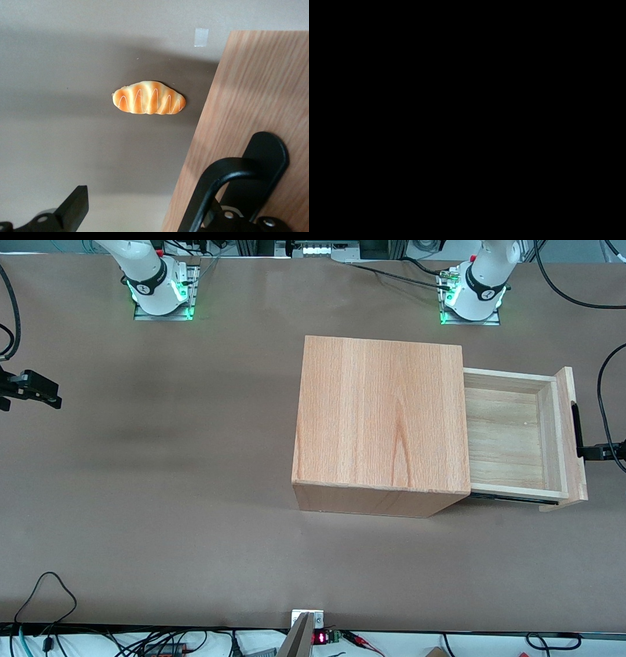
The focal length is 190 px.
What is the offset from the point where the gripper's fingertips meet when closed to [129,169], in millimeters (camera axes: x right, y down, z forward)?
(-49, 64, 267)

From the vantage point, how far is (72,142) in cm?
38.3

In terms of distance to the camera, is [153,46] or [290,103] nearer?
[290,103]

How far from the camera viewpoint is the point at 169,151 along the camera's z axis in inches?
16.76

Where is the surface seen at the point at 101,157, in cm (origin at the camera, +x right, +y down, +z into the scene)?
(-11.8, 8.4, 40.7)

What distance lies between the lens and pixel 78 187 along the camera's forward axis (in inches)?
5.56

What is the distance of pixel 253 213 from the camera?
4.54 inches

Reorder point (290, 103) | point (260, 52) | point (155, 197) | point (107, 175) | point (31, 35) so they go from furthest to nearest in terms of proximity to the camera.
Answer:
point (155, 197)
point (107, 175)
point (31, 35)
point (260, 52)
point (290, 103)

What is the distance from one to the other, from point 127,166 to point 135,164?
0.064 ft

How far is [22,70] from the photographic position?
1.033 ft

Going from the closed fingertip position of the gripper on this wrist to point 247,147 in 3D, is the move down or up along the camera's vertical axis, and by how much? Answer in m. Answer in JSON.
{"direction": "up", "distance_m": 0.033}

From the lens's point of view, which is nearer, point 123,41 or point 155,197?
point 123,41

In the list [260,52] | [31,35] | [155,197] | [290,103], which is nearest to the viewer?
[290,103]

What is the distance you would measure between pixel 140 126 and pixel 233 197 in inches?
10.87

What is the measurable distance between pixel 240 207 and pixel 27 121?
14.91 inches

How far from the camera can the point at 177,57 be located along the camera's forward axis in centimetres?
34.2

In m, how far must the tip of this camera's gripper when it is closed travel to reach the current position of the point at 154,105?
0.19

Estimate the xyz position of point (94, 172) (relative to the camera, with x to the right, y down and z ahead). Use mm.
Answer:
(-140, 119, 420)

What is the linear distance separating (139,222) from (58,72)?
16.75 inches

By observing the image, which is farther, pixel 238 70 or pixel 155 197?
pixel 155 197

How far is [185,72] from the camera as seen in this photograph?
1.169ft

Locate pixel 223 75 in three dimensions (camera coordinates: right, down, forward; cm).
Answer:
(5.9, -3.8, 16.4)

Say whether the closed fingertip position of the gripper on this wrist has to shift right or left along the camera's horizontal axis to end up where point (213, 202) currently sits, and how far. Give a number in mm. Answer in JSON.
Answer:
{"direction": "right", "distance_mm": 48}

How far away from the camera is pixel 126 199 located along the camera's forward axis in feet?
1.54

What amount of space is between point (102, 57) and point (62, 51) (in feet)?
0.22

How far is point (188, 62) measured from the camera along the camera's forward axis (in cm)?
34.9

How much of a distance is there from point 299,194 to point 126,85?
0.30 m
